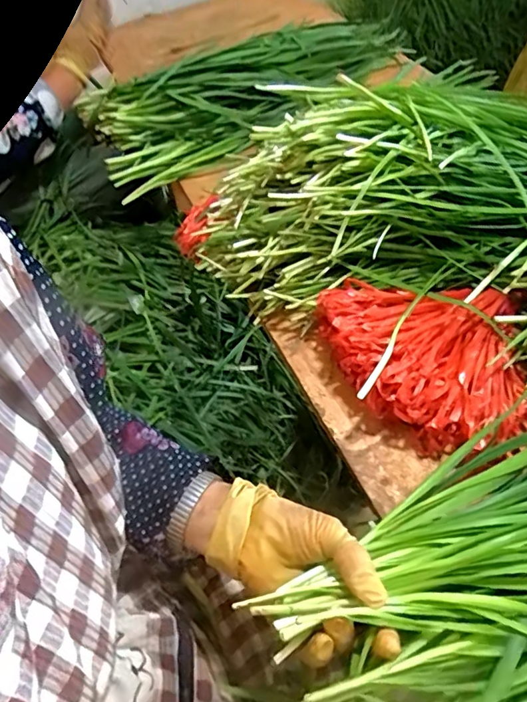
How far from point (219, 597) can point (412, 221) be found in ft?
1.322

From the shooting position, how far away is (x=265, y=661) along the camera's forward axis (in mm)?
431

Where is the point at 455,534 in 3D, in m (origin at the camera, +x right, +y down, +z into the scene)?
(0.127, 0.122, 0.328)

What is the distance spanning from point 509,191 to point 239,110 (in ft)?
1.334

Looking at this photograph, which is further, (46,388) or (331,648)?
(331,648)

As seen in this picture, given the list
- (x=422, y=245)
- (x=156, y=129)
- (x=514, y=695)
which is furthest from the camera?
(x=156, y=129)

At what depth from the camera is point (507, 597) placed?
290 mm

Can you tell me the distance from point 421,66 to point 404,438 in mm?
673

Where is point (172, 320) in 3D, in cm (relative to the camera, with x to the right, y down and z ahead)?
(-15.4, -5.2, 83.8)

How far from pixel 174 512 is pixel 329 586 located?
119 millimetres

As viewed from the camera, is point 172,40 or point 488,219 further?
point 172,40

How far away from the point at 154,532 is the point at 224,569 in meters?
0.062

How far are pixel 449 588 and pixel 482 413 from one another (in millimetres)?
159

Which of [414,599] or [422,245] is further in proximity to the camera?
[422,245]

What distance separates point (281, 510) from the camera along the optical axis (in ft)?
1.113

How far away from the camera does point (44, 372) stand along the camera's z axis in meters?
0.244

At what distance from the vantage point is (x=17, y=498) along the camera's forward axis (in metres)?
0.225

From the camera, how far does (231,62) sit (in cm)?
76.8

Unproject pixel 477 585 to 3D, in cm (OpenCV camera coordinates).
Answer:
(12.9, 14.2, 29.9)

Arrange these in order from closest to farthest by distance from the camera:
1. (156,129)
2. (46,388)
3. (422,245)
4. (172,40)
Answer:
(46,388), (422,245), (156,129), (172,40)

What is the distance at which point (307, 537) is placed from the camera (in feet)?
1.070

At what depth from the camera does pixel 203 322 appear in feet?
3.007

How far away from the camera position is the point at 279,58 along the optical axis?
0.785 metres
